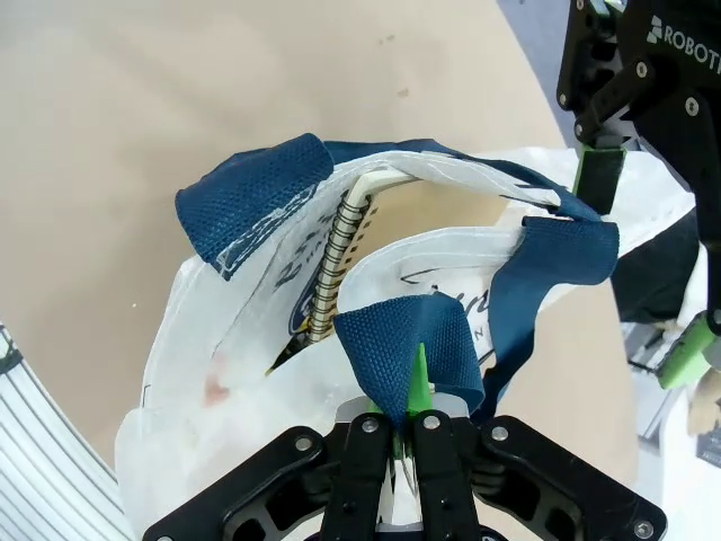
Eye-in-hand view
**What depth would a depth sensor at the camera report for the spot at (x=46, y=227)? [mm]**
It's about 249 mm away.

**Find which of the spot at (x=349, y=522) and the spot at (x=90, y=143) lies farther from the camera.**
My answer is the spot at (x=90, y=143).

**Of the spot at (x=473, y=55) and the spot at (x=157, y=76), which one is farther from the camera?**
The spot at (x=473, y=55) is more distant.

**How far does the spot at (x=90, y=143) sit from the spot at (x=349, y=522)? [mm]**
About 327 mm, straight-line.

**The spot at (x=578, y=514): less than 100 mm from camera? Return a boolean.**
true

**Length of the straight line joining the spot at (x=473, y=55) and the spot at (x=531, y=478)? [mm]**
468 mm

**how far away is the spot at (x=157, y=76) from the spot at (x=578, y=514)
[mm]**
Roughly 375 mm in a straight line.

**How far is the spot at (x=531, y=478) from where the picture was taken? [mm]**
That's 84 mm.

